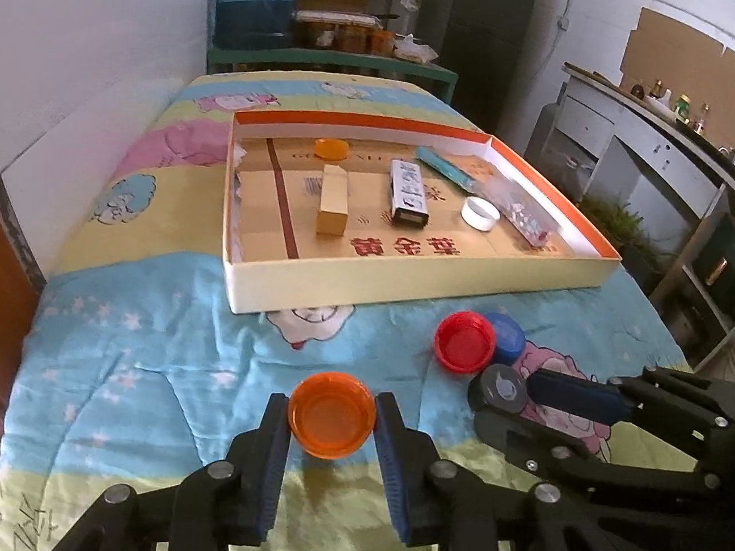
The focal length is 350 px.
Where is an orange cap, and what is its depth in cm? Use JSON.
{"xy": [332, 422], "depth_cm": 11.9}
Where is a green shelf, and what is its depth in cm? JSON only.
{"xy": [332, 58], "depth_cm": 84.7}
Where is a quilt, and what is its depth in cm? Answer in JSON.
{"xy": [139, 369], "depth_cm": 14.0}
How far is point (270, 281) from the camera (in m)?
0.156
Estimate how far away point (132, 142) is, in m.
0.307
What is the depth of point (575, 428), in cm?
14.8
